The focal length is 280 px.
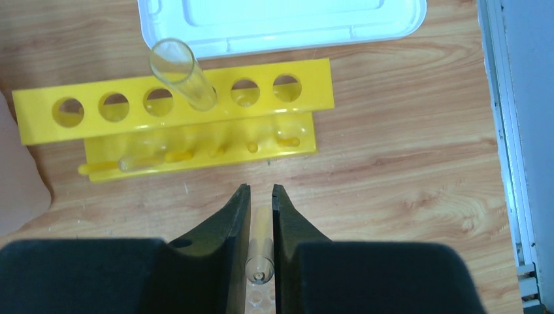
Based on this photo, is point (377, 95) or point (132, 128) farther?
point (377, 95)

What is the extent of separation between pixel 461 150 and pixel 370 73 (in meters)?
0.140

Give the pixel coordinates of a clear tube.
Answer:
(259, 251)

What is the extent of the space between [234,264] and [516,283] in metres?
0.413

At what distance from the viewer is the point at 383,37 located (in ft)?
0.993

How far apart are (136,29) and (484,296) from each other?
49.4 centimetres

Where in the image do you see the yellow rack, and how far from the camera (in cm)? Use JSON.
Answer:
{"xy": [266, 98], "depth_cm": 20.9}

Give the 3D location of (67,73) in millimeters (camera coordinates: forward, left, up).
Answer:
(283, 210, 83)

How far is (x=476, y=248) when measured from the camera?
12.94 inches

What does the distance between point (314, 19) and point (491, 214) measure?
0.304m

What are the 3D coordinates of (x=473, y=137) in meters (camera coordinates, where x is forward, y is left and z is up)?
(0.323, -0.232, 0.021)

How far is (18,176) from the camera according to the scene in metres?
0.246

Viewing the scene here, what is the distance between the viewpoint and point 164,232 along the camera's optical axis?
29.6cm

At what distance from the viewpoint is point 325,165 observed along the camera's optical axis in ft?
1.014

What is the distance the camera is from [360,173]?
1.027 feet

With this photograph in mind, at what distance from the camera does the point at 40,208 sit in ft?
0.880

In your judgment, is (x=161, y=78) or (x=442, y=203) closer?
(x=161, y=78)

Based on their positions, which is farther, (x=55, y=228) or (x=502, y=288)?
(x=502, y=288)

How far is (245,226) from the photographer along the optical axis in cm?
10.5
